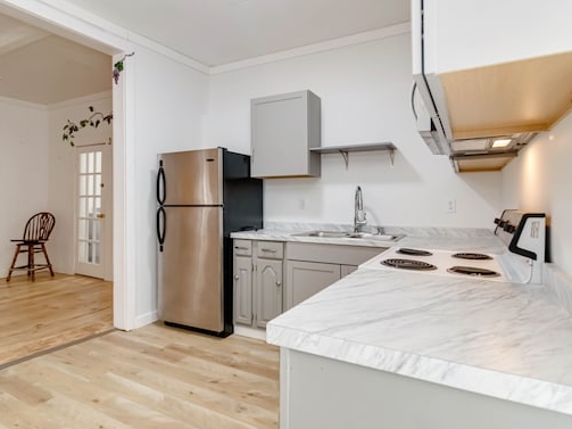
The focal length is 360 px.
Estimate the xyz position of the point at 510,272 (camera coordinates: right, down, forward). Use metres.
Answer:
(0.85, 0.22, 1.40)

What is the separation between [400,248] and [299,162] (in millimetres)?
1349

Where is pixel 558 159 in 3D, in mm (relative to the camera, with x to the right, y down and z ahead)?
(883, -176, 1211)

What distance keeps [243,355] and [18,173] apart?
4942 millimetres

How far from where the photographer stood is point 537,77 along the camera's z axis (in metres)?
0.82

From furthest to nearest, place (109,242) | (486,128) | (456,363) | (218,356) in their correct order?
(109,242) > (218,356) > (486,128) > (456,363)

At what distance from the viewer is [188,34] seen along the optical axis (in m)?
3.24

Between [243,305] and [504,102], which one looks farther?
[243,305]

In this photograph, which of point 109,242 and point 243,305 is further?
point 109,242

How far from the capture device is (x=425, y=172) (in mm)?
3046

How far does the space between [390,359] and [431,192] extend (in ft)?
8.53

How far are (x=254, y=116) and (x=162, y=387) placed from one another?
2376 mm

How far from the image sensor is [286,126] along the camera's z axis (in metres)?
3.27

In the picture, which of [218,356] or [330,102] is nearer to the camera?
[218,356]

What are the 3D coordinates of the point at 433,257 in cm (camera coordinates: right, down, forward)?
(76, 22, 189)

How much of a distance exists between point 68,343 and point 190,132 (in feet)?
7.41

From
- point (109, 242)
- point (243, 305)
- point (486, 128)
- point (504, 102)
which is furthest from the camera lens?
point (109, 242)

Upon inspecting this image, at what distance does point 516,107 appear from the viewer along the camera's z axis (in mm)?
1094

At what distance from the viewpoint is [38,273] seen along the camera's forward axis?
5.53 metres

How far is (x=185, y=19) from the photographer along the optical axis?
2.97 m

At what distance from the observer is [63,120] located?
5604 millimetres

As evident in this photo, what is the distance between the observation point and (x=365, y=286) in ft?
3.94

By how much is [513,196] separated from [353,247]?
3.43 ft
